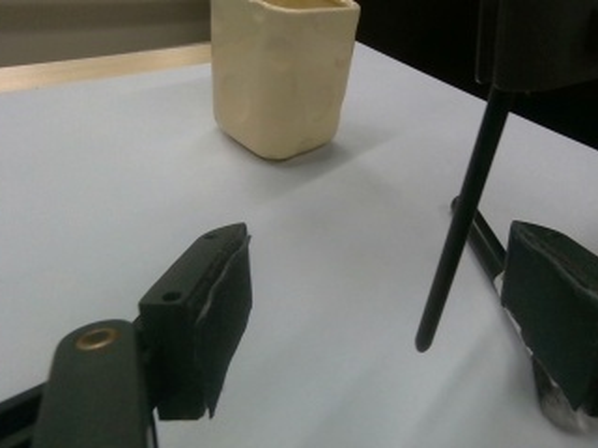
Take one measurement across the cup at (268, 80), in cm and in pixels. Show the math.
Physical span ≈ 9.5 cm
Endpoints: (213, 80), (346, 80)
Span in pixels = 346 - 213 = 133 px
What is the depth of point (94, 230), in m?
0.226
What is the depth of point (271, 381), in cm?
17.9
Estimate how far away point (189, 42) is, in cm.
156.7
